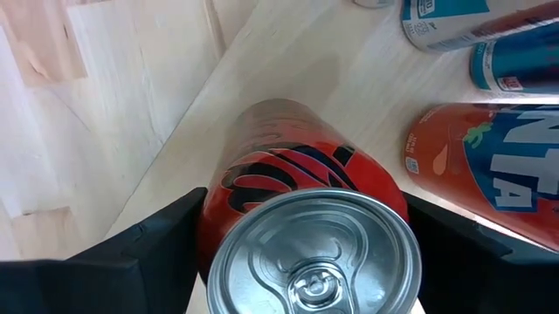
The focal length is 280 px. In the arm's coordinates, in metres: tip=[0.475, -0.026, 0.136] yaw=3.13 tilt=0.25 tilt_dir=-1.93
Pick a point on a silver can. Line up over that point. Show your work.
Silver can: pixel (317, 255)
Spot straight below the gripper: (305, 202)
Error right in the image ≈ -0.004 m
Error up in the image ≈ -0.002 m
Image right, in the arm's axes = (cos(yaw), sin(yaw)) = (cos(3.13), sin(3.13)) = (-1.000, 0.012)
Image up, in the arm's axes = (-sin(yaw), cos(yaw)) = (-0.012, -1.000)
Move = error right · image right + error up · image up = -0.004 · (-1.000, 0.012) + (-0.002) · (-0.012, -1.000) = (0.004, 0.002) m
Goal = tip + move = (0.475, -0.026) + (0.004, 0.002) = (0.479, -0.024) m
Distance to move = √(0.004² + 0.002²) = 0.004 m
Already lined up (within 0.02 m)? 0.004 < 0.02, so yes
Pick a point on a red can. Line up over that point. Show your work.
Red can: pixel (288, 153)
Spot straight below the gripper: (305, 202)
Error right in the image ≈ -0.010 m
Error up in the image ≈ 0.023 m
Image right, in the arm's axes = (cos(yaw), sin(yaw)) = (cos(3.13), sin(3.13)) = (-1.000, 0.012)
Image up, in the arm's axes = (-sin(yaw), cos(yaw)) = (-0.012, -1.000)
Move = error right · image right + error up · image up = -0.010 · (-1.000, 0.012) + 0.023 · (-0.012, -1.000) = (0.010, -0.023) m
Goal = tip + move = (0.475, -0.026) + (0.010, -0.023) = (0.485, -0.049) m
Distance to move = √(0.010² + (-0.023)²) = 0.025 m
Already lined up (within 0.02 m)? 0.025 ≥ 0.02, so no
